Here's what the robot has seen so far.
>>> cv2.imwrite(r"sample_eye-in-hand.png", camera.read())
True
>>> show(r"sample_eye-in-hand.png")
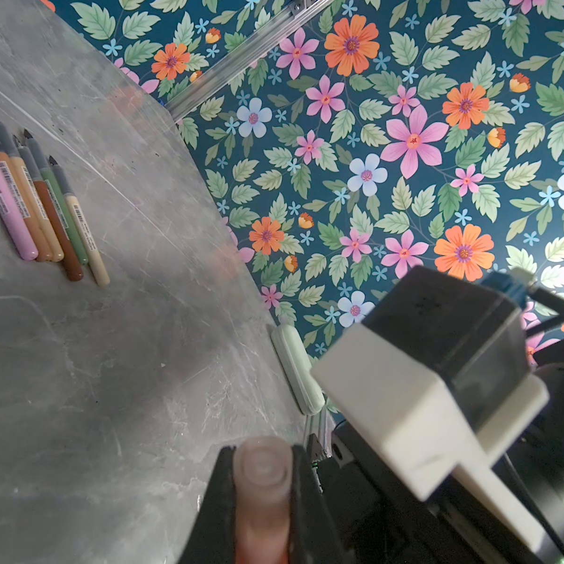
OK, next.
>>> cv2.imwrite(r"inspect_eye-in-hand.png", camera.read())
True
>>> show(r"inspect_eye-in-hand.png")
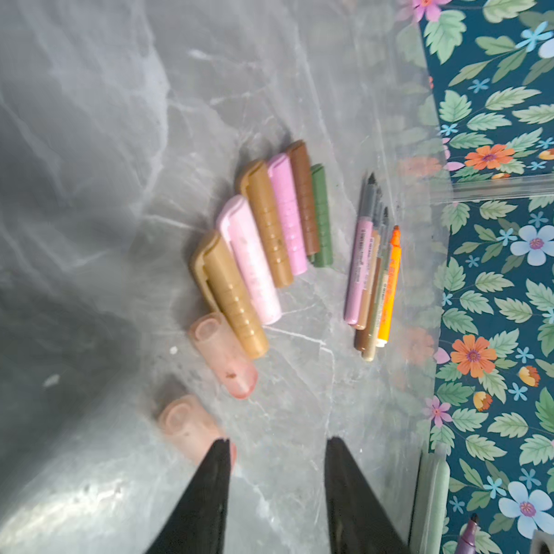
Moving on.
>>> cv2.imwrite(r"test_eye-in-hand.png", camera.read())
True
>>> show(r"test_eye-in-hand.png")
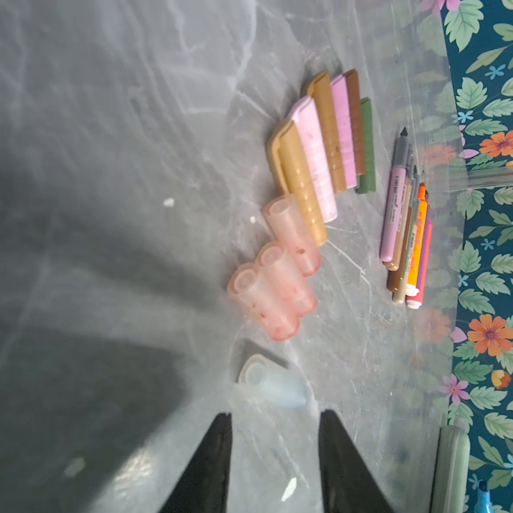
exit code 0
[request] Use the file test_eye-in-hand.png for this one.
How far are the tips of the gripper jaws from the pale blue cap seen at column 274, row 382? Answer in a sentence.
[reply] Measured from the fingertips, the pale blue cap seen at column 274, row 382 is 4.2 cm away.
